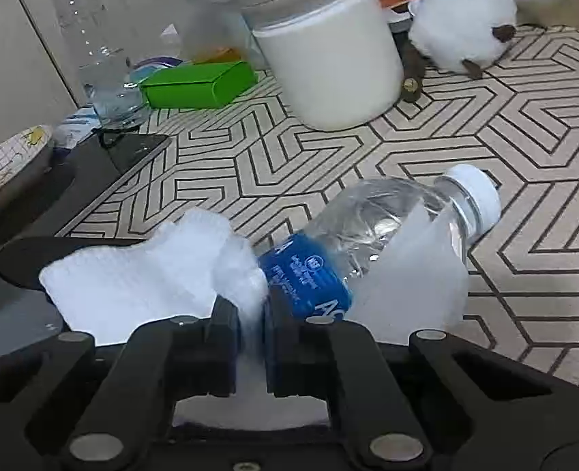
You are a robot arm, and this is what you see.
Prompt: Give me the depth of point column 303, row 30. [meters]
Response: Around 0.313 m.

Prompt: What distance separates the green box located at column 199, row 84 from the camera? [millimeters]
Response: It's 495 mm away.

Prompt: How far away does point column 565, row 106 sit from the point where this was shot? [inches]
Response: 11.4 in, roughly.

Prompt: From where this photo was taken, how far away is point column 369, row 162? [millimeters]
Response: Roughly 327 mm.

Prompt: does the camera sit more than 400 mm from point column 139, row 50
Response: yep

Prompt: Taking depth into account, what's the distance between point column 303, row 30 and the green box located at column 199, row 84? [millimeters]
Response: About 209 mm apart.

